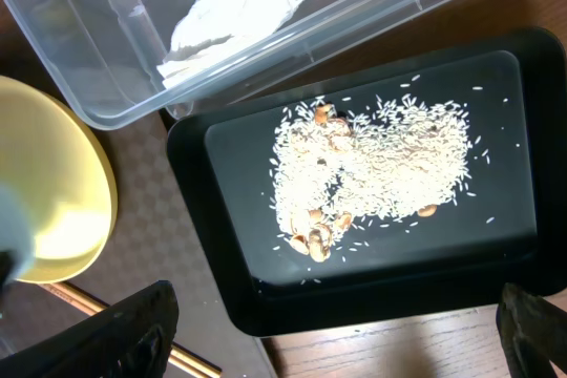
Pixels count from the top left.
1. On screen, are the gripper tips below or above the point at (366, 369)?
above
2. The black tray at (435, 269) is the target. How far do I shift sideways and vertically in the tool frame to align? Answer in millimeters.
right by 87 mm and down by 115 mm
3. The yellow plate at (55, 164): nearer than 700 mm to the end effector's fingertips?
yep
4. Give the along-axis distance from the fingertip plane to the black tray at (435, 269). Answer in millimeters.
167 mm
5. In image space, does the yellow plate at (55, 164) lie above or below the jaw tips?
above
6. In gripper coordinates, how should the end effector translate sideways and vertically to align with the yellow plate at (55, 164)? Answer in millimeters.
left by 249 mm and down by 35 mm
